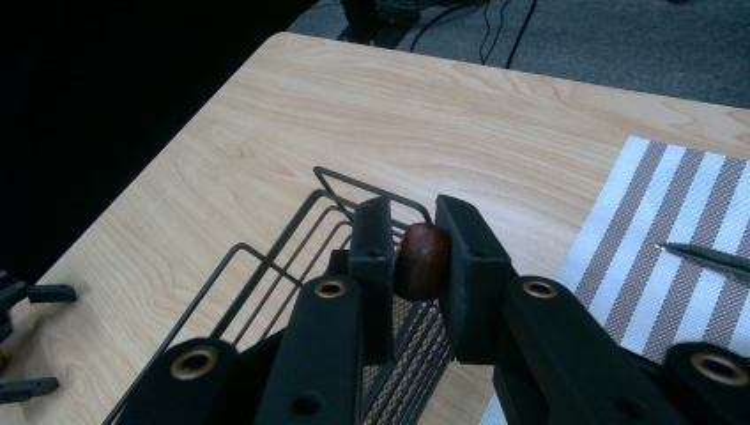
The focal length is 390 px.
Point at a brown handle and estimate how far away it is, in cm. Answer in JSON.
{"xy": [423, 261], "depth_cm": 8.9}
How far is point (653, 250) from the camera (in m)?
0.251
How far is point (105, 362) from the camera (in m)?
0.363
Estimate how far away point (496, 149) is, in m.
0.335
